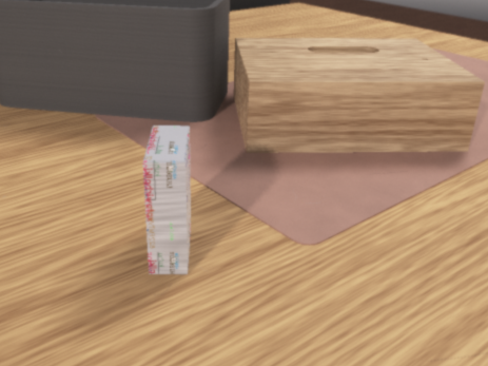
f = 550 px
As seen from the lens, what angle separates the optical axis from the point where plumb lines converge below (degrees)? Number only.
62

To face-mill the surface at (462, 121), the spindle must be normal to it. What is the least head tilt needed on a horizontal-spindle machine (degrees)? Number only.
0

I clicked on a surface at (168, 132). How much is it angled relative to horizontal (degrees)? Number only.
0

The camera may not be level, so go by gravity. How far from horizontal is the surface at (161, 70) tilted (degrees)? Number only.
90

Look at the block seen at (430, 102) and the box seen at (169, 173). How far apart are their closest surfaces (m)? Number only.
0.12

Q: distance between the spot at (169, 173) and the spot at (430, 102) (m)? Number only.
0.25

